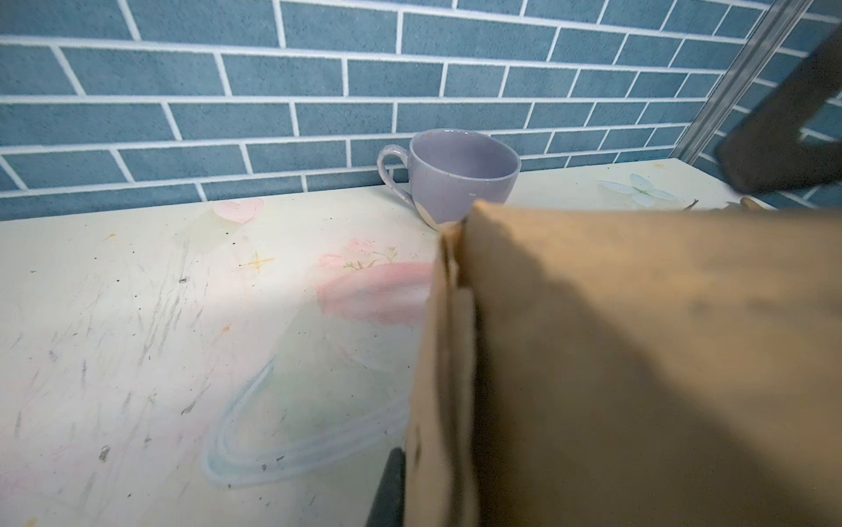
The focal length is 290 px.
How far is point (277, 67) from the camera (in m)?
0.32
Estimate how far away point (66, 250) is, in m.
0.28
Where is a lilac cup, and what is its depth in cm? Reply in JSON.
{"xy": [469, 160], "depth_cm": 36.6}
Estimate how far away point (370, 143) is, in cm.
40.7
